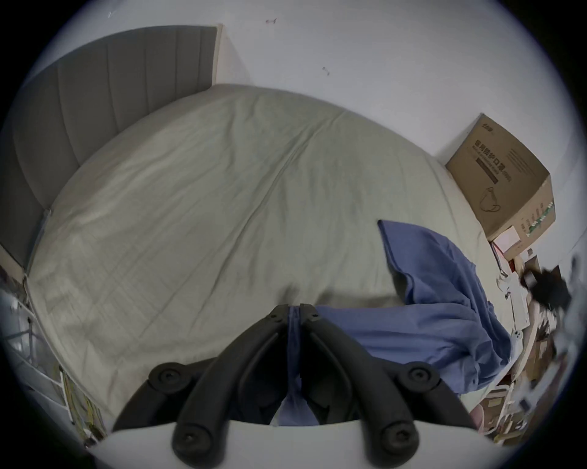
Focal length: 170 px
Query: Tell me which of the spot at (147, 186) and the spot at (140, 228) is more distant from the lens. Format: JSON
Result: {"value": "spot at (147, 186)"}
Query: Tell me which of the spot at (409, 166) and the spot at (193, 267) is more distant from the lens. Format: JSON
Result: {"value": "spot at (409, 166)"}
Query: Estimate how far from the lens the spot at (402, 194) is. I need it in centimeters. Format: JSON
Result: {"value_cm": 35.3}
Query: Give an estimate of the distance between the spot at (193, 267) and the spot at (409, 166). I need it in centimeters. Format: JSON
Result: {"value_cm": 65.4}
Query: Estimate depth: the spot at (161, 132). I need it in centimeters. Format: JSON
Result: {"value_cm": 29.7}
